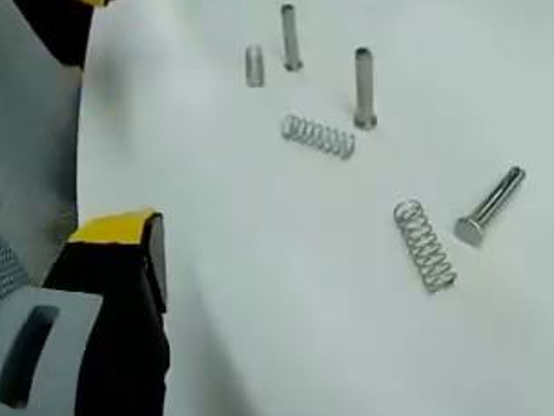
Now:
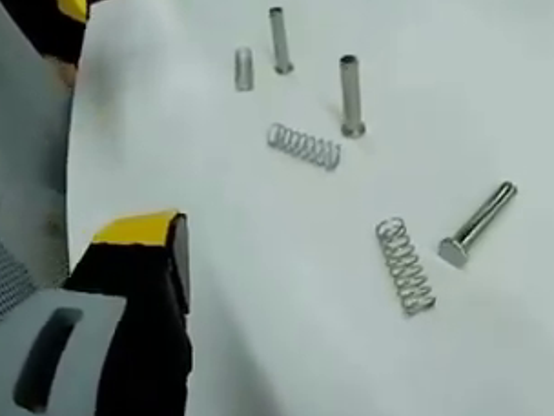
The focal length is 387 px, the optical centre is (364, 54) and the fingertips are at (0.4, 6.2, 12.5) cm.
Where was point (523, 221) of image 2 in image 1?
[533, 203]
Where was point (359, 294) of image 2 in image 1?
[379, 274]
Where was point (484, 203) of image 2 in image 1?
[497, 186]
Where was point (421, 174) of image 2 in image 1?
[433, 161]
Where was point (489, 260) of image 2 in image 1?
[502, 239]
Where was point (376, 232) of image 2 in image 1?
[393, 215]
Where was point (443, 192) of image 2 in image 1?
[455, 177]
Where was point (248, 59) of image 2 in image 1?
[259, 56]
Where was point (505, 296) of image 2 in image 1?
[517, 274]
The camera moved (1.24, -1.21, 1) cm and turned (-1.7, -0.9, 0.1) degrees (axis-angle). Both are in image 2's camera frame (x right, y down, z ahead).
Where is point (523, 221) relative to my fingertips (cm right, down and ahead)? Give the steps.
In image 1: (533, 203)
Lens distortion: too large to triangulate
Estimated depth: about 18.7 cm
Right of the camera: about 8.8 cm
Down from the camera: about 9.2 cm
Offset = (right, down, depth) - fingertips = (8.8, 9.2, 18.7) - (0.4, 6.2, 12.5) = (8.4, 3.0, 6.2) cm
Between the fingers? no
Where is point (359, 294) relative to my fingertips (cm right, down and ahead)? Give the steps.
In image 1: (379, 274)
Lens distortion: too large to triangulate
Estimated depth: about 15.8 cm
Right of the camera: about -0.2 cm
Down from the camera: about 11.4 cm
Offset = (right, down, depth) - fingertips = (-0.2, 11.4, 15.8) - (0.4, 6.2, 12.5) = (-0.6, 5.2, 3.3) cm
Between the fingers? no
